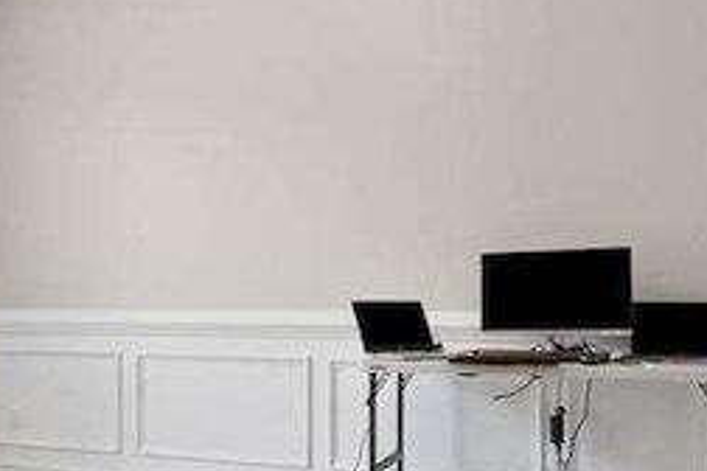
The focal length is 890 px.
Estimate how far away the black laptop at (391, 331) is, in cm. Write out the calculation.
Edge pixels: (352, 303), (441, 351)
True size ≈ 39.4 cm
Size in pixels = √((441 − 352)² + (351 − 303)²) = 101 px
Distance = focal length × true size ÷ size in pixels = 890 × 39.4 ÷ 101 = 347.2 cm
